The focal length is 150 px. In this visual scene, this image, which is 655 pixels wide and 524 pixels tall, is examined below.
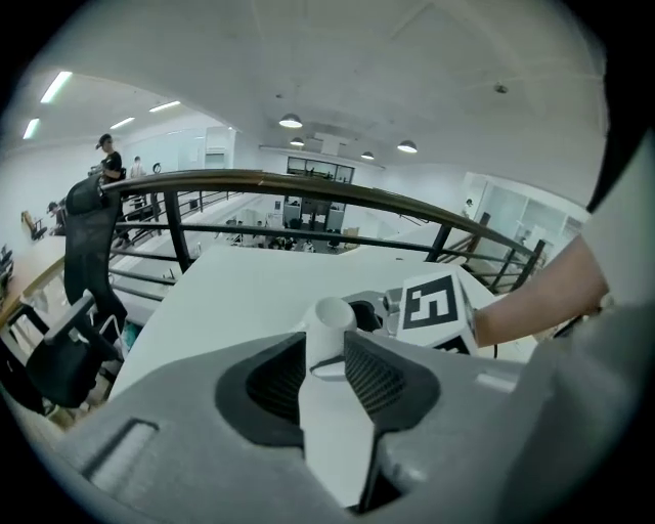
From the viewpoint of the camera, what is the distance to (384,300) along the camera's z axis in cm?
19.7

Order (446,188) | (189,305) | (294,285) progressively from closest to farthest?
(189,305) → (294,285) → (446,188)

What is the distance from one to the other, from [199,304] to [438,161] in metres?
6.945

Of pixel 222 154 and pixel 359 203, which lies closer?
pixel 359 203

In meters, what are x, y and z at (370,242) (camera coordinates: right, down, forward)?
(0.220, -0.090, 0.752)

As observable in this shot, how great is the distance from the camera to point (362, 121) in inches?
157.81

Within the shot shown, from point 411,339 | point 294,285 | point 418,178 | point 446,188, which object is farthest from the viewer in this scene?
point 418,178

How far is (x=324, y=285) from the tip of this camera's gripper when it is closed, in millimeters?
314

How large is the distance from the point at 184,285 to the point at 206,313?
124 mm

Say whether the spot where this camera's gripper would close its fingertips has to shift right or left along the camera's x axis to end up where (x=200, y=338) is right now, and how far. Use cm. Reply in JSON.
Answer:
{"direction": "left", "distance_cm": 23.8}

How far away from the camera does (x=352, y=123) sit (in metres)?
4.217

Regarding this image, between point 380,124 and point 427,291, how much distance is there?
6156mm

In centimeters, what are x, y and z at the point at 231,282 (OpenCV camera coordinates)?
(-24.1, 5.8, 35.5)

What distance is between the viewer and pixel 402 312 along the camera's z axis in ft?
0.465

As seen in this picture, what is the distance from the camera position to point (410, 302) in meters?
0.143

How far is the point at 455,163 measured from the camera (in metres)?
3.786

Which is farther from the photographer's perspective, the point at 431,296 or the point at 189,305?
the point at 189,305

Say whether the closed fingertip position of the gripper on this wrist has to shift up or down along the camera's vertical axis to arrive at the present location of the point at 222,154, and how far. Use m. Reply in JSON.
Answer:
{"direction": "up", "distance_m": 3.457}

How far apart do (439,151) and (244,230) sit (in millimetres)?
6758

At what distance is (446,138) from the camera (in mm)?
3395

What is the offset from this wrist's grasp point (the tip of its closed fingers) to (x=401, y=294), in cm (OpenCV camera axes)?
(8.1, -1.3, 6.1)

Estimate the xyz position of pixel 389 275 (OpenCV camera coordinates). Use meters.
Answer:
(0.226, 0.057, 0.534)

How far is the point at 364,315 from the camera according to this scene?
0.222 m

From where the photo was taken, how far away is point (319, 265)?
19.79 inches

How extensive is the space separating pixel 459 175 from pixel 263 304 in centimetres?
630.8

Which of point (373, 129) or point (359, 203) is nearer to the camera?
point (359, 203)

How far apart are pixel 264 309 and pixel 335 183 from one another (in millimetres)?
502
